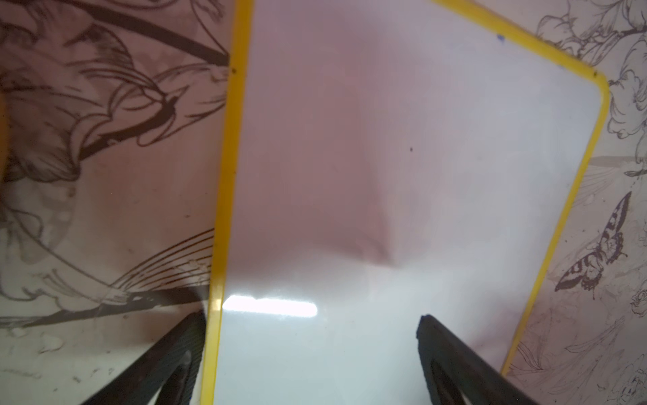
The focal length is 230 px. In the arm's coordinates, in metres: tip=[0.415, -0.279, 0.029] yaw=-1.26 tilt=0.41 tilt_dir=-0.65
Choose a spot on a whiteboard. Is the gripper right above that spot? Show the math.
Whiteboard: pixel (414, 135)
Where the gripper would land: (303, 304)
Gap right in the picture ≈ 0.055 m
Gap up in the picture ≈ 0.073 m
Picture right, in the arm's axes = (cos(yaw), sin(yaw)) = (cos(-1.26), sin(-1.26)) = (0.306, -0.952)
Picture up, in the arm's axes = (-sin(yaw), cos(yaw)) = (0.952, 0.306)
Move = gap right × picture right + gap up × picture up = 0.055 × (0.306, -0.952) + 0.073 × (0.952, 0.306) = (0.086, -0.030) m
Goal = tip + move = (0.415, -0.279) + (0.086, -0.030) = (0.501, -0.309) m
Length of the move = √(0.086² + (-0.030)²) = 0.091 m
Lined up (within 0.02 m)? 0.091 ≥ 0.02, so no
